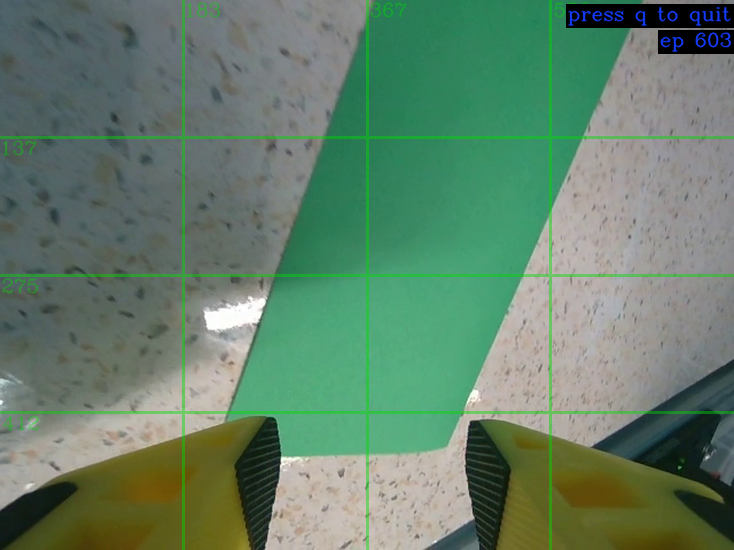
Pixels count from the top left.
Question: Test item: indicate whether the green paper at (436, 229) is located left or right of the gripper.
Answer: right

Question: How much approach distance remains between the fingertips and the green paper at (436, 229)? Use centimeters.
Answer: ~6.1 cm

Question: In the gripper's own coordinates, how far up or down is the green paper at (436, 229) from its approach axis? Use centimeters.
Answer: 2.3 cm up

